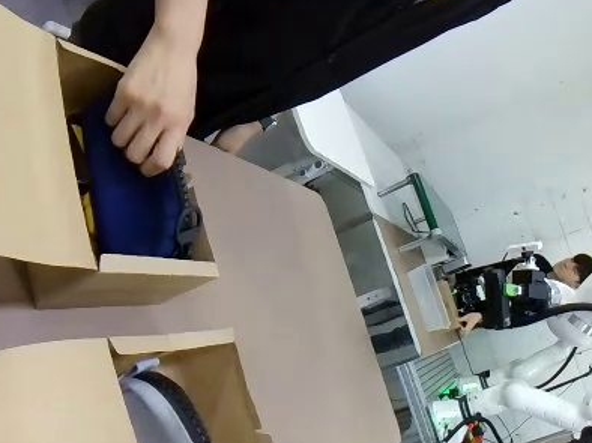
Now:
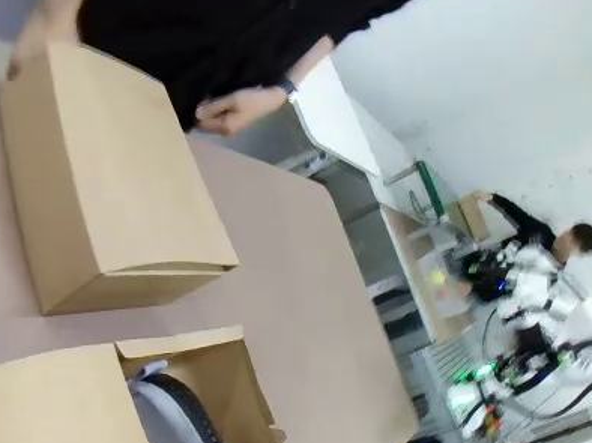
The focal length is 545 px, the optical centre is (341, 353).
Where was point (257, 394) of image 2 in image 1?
[245, 398]
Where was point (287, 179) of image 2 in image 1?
[283, 185]
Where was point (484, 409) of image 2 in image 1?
[466, 425]
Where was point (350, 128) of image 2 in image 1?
[347, 138]
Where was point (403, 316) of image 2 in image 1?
[392, 329]
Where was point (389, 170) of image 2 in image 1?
[384, 181]
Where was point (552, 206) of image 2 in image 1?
[544, 224]
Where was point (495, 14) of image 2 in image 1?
[498, 32]
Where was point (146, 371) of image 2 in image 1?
[138, 368]
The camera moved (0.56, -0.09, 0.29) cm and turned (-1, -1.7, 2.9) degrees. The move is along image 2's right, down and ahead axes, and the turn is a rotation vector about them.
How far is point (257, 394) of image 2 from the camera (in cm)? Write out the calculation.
Match in image 1: (245, 398)
Lens distortion: small
With the camera's turn undone = (245, 398) rotated by (1, 1.7, -2.9) degrees = (264, 393)
Disparity in x = 264 - 257 = 7 px, too small to triangulate
Depth ~ 56.1 cm
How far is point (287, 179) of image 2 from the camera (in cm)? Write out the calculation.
Match in image 1: (283, 185)
Lens distortion: too large to triangulate
Depth ~ 104.1 cm
